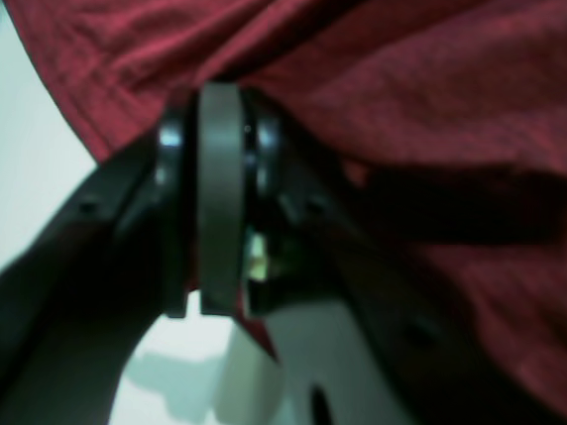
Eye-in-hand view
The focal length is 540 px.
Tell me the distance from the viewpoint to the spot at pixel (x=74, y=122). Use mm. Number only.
232
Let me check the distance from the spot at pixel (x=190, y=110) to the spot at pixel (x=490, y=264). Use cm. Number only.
7.9
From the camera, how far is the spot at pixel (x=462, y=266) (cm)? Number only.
13.6
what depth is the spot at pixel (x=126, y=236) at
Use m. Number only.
0.083
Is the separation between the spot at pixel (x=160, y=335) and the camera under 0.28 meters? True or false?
True.
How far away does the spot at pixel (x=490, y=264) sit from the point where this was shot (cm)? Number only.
13.3
